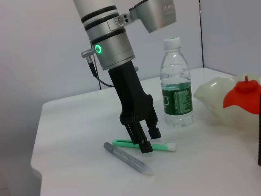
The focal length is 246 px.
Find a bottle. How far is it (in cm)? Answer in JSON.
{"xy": [176, 83], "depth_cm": 47.8}
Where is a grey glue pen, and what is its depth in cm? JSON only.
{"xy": [127, 158], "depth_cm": 41.3}
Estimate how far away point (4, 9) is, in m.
0.727
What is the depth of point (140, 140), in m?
0.398
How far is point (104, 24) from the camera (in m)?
0.344
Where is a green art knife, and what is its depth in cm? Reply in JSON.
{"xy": [159, 147], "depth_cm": 43.4}
